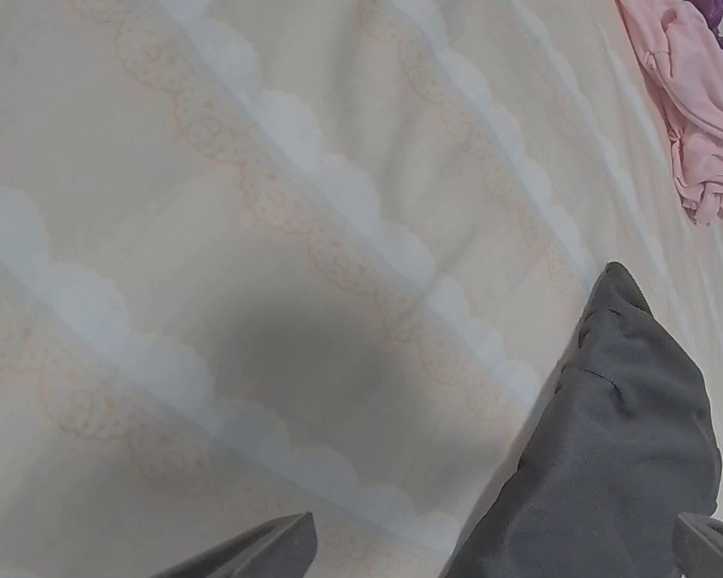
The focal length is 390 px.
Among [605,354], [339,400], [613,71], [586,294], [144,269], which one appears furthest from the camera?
[613,71]

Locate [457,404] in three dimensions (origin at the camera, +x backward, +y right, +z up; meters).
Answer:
(-0.146, 0.036, -0.045)

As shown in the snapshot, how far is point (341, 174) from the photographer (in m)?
0.13

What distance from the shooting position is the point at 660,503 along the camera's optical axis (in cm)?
16.2

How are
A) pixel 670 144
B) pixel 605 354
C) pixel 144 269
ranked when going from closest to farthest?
pixel 144 269 < pixel 605 354 < pixel 670 144

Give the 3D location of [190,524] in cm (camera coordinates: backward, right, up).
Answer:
(-10.0, -5.2, -6.3)

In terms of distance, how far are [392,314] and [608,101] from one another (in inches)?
8.23

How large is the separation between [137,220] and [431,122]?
10.6cm

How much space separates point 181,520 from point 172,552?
0.01 meters

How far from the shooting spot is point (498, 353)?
0.16m

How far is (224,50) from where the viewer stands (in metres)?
0.12

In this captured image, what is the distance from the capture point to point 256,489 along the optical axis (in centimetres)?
11.0

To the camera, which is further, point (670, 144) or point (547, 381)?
point (670, 144)

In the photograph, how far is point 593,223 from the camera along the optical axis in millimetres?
191

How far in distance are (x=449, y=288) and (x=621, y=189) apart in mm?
155

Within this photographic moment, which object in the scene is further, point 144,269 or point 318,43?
point 318,43

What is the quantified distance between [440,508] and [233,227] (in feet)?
0.40

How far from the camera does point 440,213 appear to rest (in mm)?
148

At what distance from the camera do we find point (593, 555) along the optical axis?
5.63 inches

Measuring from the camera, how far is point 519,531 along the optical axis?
0.13 metres

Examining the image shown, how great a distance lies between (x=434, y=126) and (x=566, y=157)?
0.09m

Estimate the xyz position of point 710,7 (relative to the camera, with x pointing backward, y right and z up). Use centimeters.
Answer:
(-22.7, 29.4, 28.7)

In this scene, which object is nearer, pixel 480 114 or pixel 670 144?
pixel 480 114
